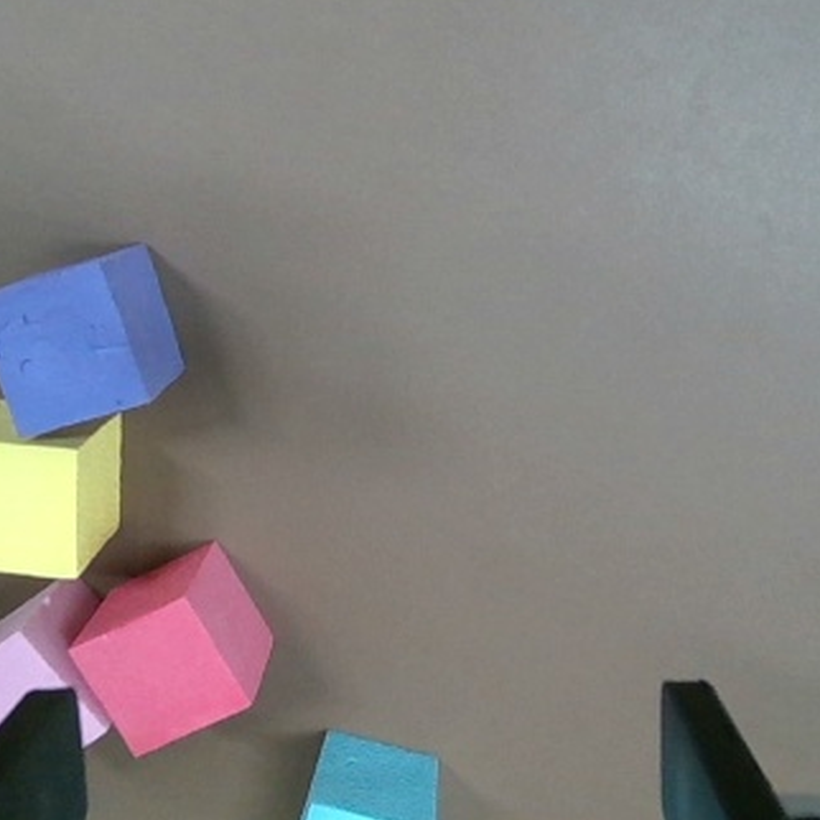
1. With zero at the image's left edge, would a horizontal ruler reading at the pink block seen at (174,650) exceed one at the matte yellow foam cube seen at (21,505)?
Yes
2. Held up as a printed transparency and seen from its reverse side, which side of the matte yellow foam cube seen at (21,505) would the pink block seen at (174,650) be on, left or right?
Left
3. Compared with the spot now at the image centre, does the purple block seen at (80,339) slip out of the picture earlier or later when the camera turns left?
Later
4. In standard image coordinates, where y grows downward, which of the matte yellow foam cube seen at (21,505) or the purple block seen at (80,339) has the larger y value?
The matte yellow foam cube
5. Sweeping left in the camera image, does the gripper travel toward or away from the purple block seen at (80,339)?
Toward
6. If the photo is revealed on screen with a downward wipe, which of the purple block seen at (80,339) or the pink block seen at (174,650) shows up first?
The purple block
